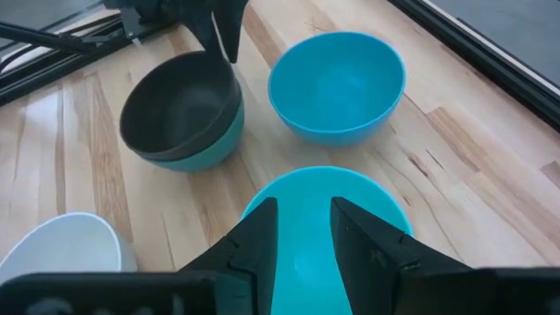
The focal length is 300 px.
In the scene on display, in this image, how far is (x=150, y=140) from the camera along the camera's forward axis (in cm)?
36.6

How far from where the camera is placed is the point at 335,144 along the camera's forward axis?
0.326 m

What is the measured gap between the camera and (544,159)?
12.62 inches

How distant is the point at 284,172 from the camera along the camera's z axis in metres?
0.374

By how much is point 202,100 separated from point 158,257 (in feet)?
0.673

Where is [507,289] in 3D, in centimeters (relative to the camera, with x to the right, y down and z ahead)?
(2.7, 1.6, 3.6)

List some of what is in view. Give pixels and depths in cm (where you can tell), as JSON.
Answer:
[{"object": "cyan bowl", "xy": [325, 210]}, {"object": "blue bowl", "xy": [338, 84], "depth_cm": 40.1}, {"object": "teal bowl", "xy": [210, 149], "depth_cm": 32.9}]

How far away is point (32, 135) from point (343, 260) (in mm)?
611

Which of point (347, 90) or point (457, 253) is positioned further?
point (347, 90)

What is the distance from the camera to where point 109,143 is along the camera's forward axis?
18.08 inches

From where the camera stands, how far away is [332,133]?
29.8 cm

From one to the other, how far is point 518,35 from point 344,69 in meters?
1.666

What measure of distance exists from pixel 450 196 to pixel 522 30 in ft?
5.732

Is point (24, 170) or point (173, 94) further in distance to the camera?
point (24, 170)

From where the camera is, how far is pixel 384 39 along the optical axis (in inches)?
17.80

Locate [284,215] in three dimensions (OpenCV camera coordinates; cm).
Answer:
(0.4, 5.8, 30.2)

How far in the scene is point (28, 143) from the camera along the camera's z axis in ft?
1.631

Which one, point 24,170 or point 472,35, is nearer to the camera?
point 472,35
